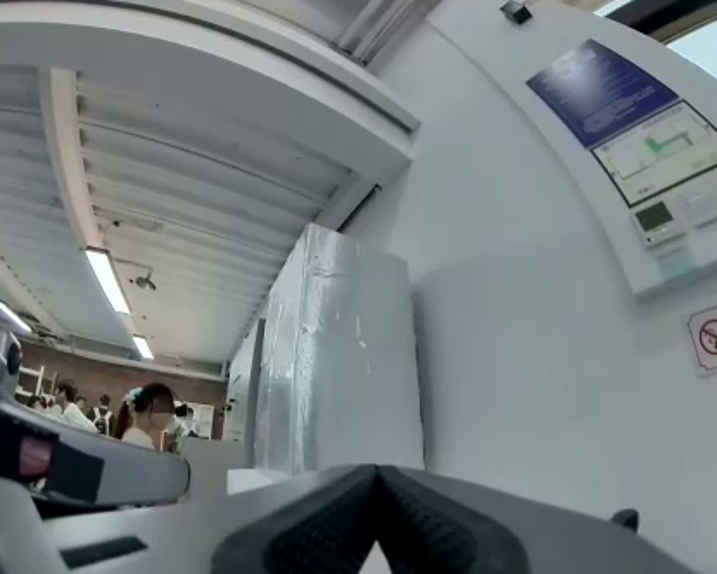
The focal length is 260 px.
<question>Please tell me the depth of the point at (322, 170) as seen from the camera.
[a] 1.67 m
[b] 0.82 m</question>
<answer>a</answer>
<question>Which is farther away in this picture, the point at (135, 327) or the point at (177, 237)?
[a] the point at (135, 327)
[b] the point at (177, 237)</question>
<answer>a</answer>
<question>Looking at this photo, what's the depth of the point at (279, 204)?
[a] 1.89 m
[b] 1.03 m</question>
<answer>a</answer>
